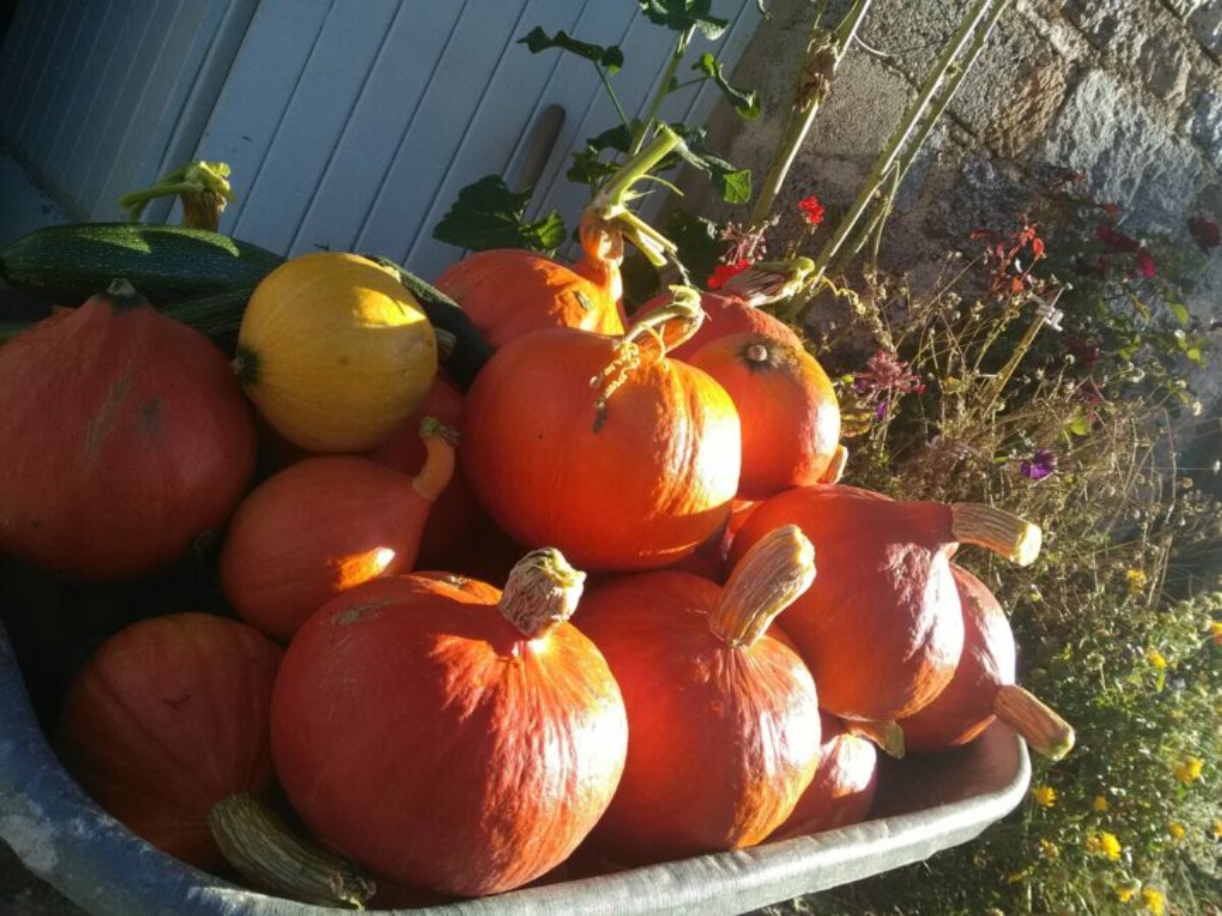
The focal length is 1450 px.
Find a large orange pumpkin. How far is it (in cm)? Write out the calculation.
Location: (450, 729)
Edges: (272, 732), (625, 723)
Size in pixels = √((625 - 272)² + (732 - 723)²) = 353 px
Actual size ≈ 21.8 cm
Distance = focal length · actual size / size in pixels = 1450 · 21.8 / 353 = 89.5 cm
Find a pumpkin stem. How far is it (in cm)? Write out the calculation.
Location: (284, 856)
Edges: (209, 812), (364, 904)
Size in pixels = √((364 - 209)² + (904 - 812)²) = 180 px
Actual size ≈ 10.9 cm
Distance = focal length · actual size / size in pixels = 1450 · 10.9 / 180 = 87.8 cm
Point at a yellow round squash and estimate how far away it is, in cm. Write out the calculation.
Location: (334, 353)
Edges: (272, 271), (393, 430)
Size in pixels = √((393 - 272)² + (430 - 271)²) = 200 px
Actual size ≈ 13.9 cm
Distance = focal length · actual size / size in pixels = 1450 · 13.9 / 200 = 100.8 cm
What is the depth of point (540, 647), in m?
0.928
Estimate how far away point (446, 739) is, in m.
0.884
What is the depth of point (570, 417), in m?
1.009
